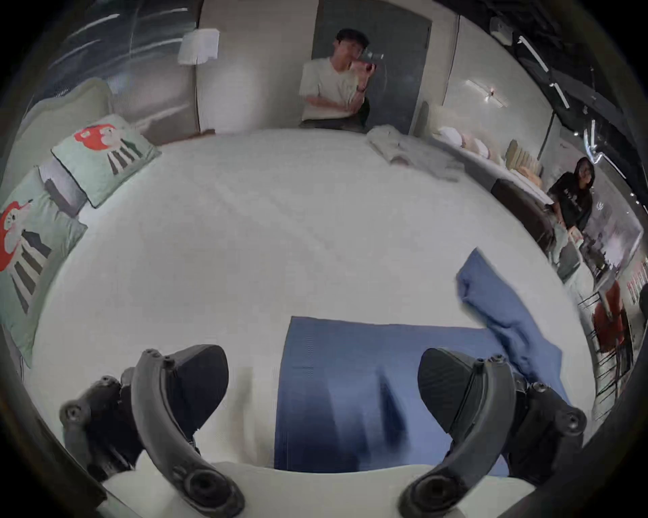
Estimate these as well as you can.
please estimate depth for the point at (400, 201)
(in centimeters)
Looks like 38 cm.
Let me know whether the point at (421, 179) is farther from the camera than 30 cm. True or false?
True.
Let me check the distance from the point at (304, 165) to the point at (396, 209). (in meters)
Best guess: 0.26 m.
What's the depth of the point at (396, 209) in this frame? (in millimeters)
Close to 349 mm.
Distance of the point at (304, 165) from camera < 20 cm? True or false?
False.
